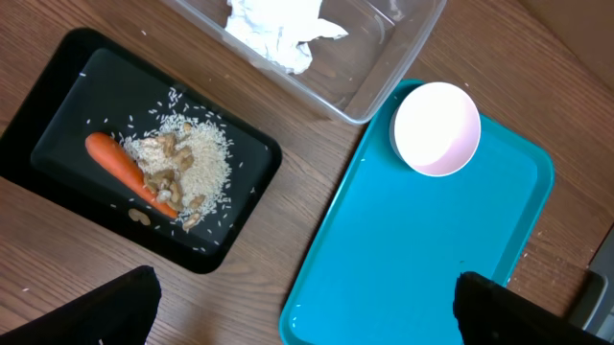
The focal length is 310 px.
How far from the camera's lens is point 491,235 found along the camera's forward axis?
1.562 feet

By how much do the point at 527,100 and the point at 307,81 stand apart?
13.43 inches

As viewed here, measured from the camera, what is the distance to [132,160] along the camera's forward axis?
0.375 metres

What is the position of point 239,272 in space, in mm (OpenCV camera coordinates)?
(-94, 134, 419)

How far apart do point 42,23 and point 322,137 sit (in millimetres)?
356

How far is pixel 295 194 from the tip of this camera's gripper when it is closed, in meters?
0.328

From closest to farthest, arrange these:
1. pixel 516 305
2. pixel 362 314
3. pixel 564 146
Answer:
pixel 516 305 < pixel 362 314 < pixel 564 146

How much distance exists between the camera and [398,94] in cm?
43.2

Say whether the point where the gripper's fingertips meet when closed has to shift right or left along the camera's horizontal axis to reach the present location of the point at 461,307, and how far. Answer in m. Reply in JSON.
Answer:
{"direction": "right", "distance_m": 0.047}

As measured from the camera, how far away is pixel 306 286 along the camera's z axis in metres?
0.434

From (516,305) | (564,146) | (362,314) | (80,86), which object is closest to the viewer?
(516,305)

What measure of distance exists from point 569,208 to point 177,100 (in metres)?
0.613

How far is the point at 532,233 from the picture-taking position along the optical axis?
49.0 cm

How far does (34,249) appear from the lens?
376mm

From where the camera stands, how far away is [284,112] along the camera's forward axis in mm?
412

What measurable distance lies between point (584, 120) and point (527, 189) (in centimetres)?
14.9

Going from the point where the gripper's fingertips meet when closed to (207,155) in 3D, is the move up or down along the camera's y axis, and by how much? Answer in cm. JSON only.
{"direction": "up", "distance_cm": 5.6}

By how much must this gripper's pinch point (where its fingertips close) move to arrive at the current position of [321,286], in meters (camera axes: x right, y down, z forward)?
(0.019, 0.125, 0.343)

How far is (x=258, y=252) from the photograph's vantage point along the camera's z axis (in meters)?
0.421

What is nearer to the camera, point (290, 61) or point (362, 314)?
point (290, 61)

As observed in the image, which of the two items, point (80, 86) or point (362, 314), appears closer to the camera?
point (80, 86)

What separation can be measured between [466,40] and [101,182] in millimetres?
529

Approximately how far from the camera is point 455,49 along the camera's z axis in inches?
17.54

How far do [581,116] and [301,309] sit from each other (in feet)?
1.734

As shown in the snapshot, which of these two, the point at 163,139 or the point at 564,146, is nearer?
the point at 163,139

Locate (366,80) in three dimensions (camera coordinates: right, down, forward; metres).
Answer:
(0.077, -0.123, 0.413)

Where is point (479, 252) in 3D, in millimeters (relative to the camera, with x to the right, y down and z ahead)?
(261, 121, 475)
